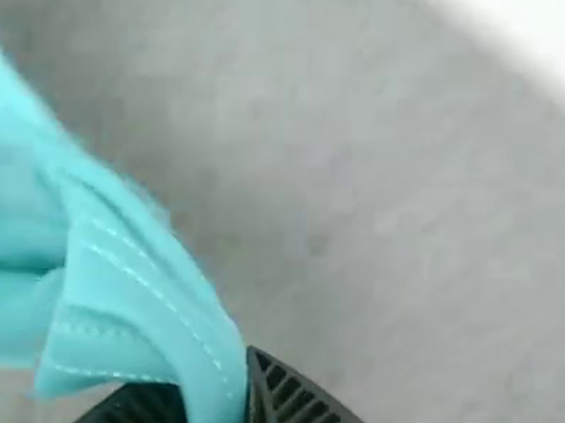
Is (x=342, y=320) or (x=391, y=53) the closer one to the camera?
(x=342, y=320)

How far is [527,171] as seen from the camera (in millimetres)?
501

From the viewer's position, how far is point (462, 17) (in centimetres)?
48.7

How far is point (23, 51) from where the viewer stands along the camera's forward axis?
0.334 m

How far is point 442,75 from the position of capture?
47.9 centimetres

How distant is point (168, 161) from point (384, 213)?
0.490ft

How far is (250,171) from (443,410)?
0.198 metres

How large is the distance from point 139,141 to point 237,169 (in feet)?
0.194

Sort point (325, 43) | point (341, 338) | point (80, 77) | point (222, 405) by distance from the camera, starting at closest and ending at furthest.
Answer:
point (222, 405)
point (80, 77)
point (341, 338)
point (325, 43)

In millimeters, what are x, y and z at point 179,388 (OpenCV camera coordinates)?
(-20, 34, 119)

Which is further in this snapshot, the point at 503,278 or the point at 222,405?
the point at 503,278

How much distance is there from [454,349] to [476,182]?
12.6cm

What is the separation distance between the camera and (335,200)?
1.339 feet

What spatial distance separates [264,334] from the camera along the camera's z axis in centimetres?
36.1

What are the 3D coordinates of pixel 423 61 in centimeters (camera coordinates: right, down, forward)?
(10.2, -10.8, 47.3)

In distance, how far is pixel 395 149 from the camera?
1.452 feet

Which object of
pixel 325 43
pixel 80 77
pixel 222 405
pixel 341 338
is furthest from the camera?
pixel 325 43

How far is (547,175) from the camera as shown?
0.511 meters

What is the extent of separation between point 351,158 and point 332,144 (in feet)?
0.052

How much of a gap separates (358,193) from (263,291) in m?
0.098

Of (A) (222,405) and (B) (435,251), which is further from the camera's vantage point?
(B) (435,251)

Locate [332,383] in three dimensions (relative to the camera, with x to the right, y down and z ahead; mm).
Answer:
(30, 102, 374)

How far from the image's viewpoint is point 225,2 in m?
0.402
